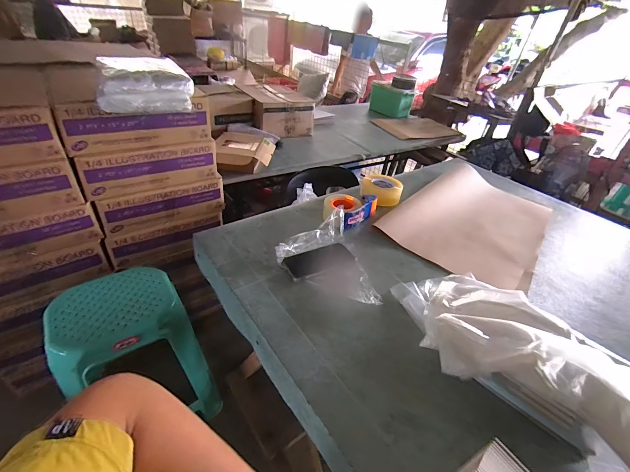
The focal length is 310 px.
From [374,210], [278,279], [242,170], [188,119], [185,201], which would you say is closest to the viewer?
[278,279]

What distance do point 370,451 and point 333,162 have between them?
146.7cm

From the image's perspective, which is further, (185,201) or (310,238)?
(185,201)

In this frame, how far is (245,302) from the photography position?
62.9 cm

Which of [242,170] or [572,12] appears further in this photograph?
[572,12]

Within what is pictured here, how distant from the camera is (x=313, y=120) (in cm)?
189.8

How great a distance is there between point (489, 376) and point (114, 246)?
3.941 ft

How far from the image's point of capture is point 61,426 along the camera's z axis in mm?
235

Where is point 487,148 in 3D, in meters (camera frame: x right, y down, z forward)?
(1.171, -0.593, 2.095)

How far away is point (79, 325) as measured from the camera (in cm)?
91.2

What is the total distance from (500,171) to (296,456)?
2030 millimetres

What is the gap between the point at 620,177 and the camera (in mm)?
1666

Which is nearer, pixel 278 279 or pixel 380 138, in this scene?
pixel 278 279

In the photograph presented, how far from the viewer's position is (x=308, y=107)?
1.856 meters

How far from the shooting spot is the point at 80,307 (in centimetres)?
95.1

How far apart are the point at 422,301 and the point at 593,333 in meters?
0.366

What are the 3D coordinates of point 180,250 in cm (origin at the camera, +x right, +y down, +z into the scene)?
(-56.2, 5.9, 129.8)

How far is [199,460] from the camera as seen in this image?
0.920 feet

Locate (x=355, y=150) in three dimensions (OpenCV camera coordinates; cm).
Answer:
(27.0, -57.2, 205.6)

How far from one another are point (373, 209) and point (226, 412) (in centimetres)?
90.4

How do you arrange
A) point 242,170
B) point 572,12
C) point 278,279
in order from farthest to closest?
point 572,12 > point 242,170 > point 278,279

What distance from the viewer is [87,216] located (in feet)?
3.333

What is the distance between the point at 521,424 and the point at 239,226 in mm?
738
